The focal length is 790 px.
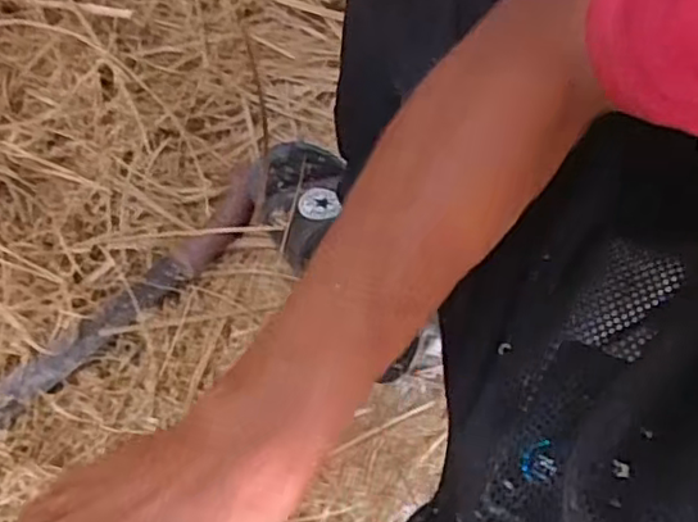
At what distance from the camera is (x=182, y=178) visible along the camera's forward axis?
809mm

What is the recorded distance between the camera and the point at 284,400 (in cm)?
29.0

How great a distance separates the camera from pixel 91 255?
752mm

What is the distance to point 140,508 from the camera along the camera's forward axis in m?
0.274

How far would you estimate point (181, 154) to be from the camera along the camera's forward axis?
80.5 cm

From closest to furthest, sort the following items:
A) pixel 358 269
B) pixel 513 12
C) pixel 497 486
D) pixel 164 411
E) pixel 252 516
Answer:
pixel 252 516 < pixel 358 269 < pixel 513 12 < pixel 497 486 < pixel 164 411

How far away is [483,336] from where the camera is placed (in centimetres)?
43.3

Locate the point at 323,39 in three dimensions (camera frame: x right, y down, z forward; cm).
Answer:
(-2.7, -23.7, 82.9)

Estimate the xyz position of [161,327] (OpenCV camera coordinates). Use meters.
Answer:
(-0.177, 0.063, 0.738)

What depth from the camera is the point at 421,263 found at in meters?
0.317

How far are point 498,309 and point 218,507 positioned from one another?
213 millimetres

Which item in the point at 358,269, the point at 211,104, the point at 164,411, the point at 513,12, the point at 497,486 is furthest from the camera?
the point at 211,104

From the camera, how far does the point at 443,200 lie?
0.321 meters

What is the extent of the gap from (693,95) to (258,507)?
0.710 ft

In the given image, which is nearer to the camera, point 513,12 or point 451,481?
point 513,12

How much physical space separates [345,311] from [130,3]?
0.620m

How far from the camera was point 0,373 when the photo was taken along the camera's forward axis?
0.710m

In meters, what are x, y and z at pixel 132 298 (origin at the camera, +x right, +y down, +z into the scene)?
(-0.204, 0.035, 0.740)

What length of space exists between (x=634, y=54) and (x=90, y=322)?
0.572 metres

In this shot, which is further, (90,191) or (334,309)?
(90,191)

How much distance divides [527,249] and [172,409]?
0.406 metres

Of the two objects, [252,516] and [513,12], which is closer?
[252,516]

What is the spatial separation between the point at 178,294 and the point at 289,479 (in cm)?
50.7
